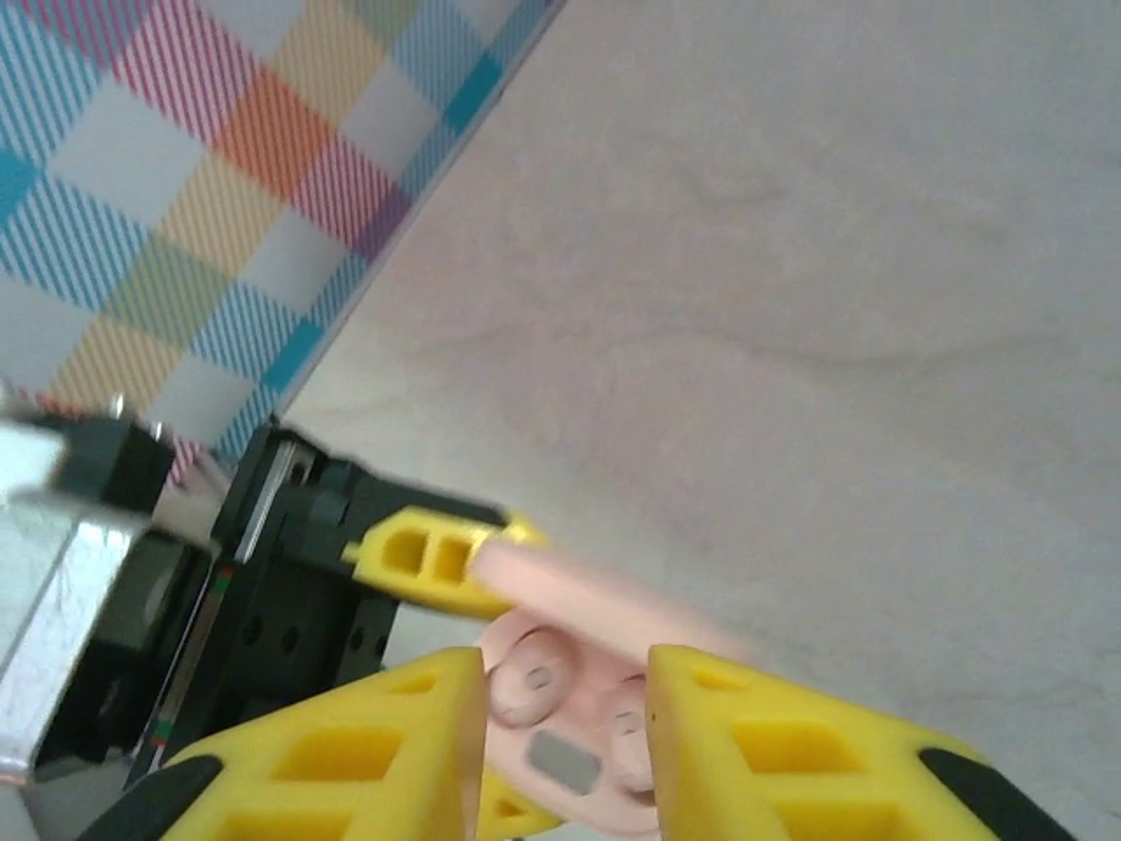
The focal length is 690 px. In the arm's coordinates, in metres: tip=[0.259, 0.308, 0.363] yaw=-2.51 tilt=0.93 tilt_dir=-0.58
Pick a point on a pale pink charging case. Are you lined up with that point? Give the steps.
Pale pink charging case: at (613, 622)
Going straight down, the gripper lands at: (833, 698)
Offset right in the picture ~ -0.002 m
Offset up in the picture ~ 0.010 m
Picture right, in the arm's axes = (cos(yaw), sin(yaw)) = (cos(-2.51), sin(-2.51)) = (-0.807, -0.590)
Picture up, in the arm's axes = (-sin(yaw), cos(yaw)) = (0.590, -0.807)
Move = offset right * picture right + offset up * picture up = -0.002 * (-0.807, -0.590) + 0.010 * (0.590, -0.807) = (0.008, -0.007) m
Target = tip + move = (0.259, 0.308) + (0.008, -0.007) = (0.267, 0.301) m
Distance to move = sqrt(0.008**2 + (-0.007)**2) = 0.011 m
Lined up (within 0.02 m)? 0.011 < 0.02, so yes
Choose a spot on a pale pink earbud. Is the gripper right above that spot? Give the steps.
Pale pink earbud: at (627, 752)
Going straight down, the gripper lands at: (833, 698)
Offset right in the picture ~ -0.012 m
Offset up in the picture ~ -0.011 m
Picture right, in the arm's axes = (cos(yaw), sin(yaw)) = (cos(-2.51), sin(-2.51)) = (-0.807, -0.590)
Picture up, in the arm's axes = (-sin(yaw), cos(yaw)) = (0.590, -0.807)
Move = offset right * picture right + offset up * picture up = -0.012 * (-0.807, -0.590) + (-0.011) * (0.590, -0.807) = (0.003, 0.016) m
Target = tip + move = (0.259, 0.308) + (0.003, 0.016) = (0.262, 0.324) m
Distance to move = sqrt(0.003**2 + 0.016**2) = 0.016 m
Lined up (within 0.02 m)? 0.016 < 0.02, so yes
